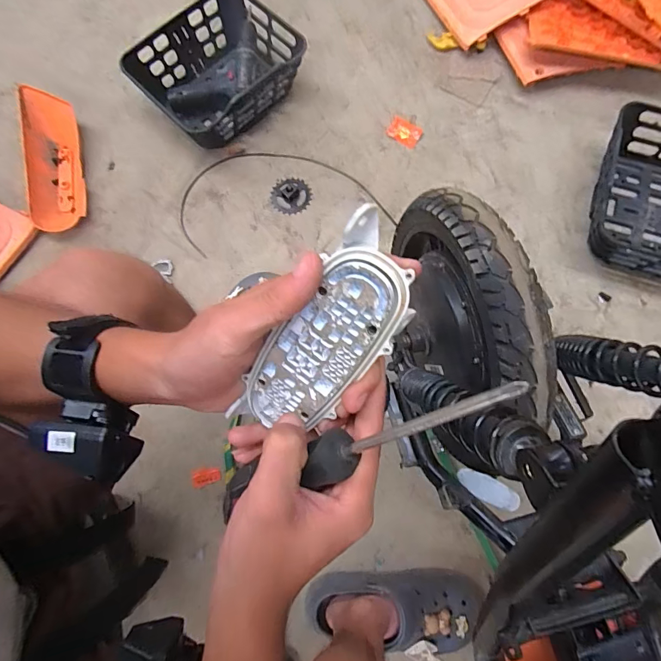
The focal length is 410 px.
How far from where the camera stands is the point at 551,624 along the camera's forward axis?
414mm

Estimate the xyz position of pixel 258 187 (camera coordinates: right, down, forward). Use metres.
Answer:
(-0.157, -0.312, 0.899)

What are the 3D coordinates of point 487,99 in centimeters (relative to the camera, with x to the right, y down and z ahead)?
(35.6, -52.5, 93.8)

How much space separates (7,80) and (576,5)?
1.326 metres

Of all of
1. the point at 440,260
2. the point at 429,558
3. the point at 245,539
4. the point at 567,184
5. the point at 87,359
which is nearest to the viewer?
the point at 245,539

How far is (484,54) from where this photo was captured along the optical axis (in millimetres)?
965

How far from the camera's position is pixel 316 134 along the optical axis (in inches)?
36.56

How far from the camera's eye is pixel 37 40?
3.397 feet

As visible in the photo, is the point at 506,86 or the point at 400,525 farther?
the point at 506,86

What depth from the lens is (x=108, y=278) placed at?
1.165ft

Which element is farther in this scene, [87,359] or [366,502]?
[87,359]

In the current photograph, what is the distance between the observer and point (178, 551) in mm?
706

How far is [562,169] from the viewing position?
88.6 cm

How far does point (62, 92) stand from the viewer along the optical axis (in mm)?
955

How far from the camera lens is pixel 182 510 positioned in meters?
0.731

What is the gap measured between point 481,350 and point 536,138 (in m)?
0.677

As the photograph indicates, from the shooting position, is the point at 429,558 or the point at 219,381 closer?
the point at 219,381

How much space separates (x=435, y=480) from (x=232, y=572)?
1.119ft

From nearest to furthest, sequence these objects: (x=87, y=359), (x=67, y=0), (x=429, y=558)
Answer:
1. (x=87, y=359)
2. (x=429, y=558)
3. (x=67, y=0)

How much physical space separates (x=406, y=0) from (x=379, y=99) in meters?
0.302

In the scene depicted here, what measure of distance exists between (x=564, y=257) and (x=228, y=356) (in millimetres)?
844

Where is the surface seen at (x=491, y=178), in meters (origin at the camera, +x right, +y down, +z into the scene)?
(0.346, -0.326, 0.886)

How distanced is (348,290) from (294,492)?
105mm
